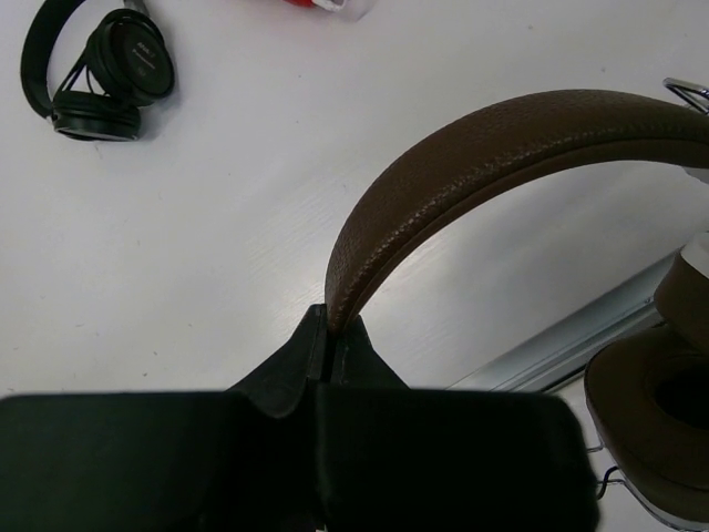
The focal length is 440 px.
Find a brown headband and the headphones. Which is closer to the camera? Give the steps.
Brown headband: at (517, 141), depth ≈ 9.7 cm
Headphones: at (126, 58), depth ≈ 35.4 cm
Comparison: 9.7 < 35.4
Closer: brown headband
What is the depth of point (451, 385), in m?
0.353
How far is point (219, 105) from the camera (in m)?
0.393
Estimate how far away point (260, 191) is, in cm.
38.7
